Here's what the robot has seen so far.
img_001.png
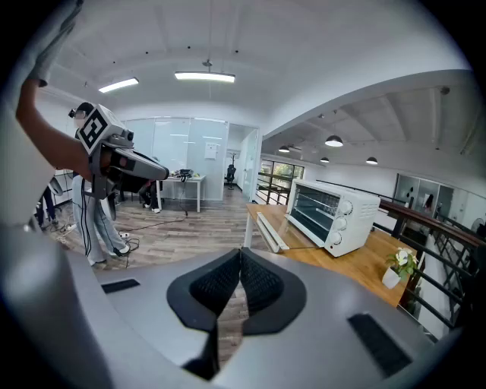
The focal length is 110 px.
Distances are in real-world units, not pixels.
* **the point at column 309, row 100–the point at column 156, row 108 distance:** 13.1 ft
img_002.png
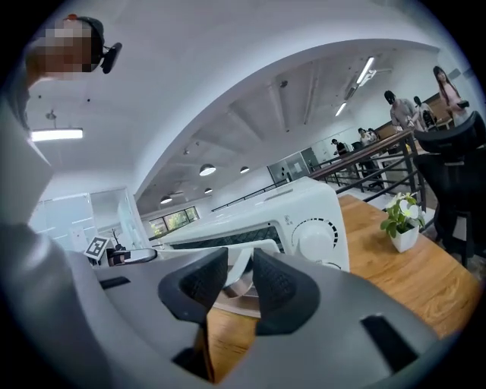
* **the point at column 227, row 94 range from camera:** 3.6 ft
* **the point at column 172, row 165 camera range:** 12.8 ft
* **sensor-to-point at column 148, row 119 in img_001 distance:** 8.1 ft
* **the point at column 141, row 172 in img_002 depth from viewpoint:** 6.6 ft
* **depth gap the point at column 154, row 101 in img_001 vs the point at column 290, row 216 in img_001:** 5.5 ft
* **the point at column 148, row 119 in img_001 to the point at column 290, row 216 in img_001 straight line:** 14.1 ft
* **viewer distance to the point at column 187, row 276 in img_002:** 0.2 ft
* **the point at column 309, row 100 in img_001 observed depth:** 4.8 ft
